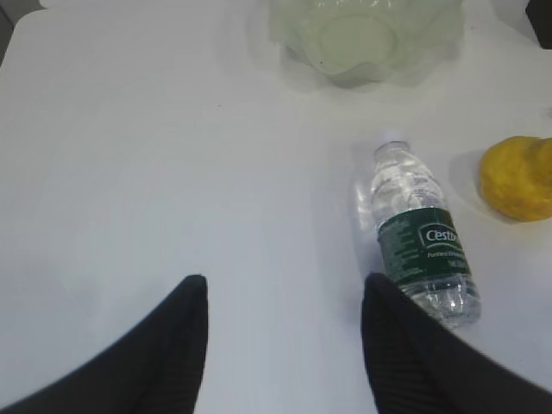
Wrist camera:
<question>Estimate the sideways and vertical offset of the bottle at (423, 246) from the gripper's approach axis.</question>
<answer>right by 10.7 cm; down by 7.9 cm</answer>
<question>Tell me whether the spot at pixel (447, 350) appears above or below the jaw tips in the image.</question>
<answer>below</answer>
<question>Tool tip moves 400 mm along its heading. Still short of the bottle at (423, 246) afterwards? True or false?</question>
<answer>false</answer>
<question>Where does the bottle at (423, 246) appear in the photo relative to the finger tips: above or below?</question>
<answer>above</answer>
